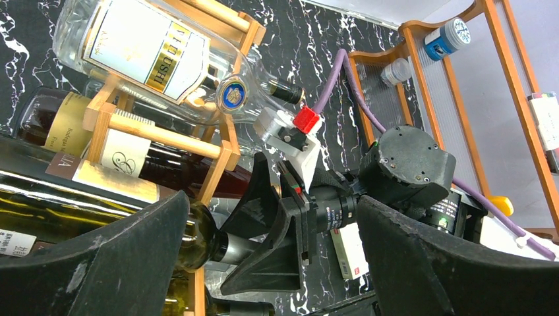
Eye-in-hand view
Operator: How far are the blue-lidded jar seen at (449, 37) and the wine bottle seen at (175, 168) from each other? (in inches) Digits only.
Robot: 24.4
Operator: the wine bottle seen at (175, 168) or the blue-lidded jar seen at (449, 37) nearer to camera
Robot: wine bottle
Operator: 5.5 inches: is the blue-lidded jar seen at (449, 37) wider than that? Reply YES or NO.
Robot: NO
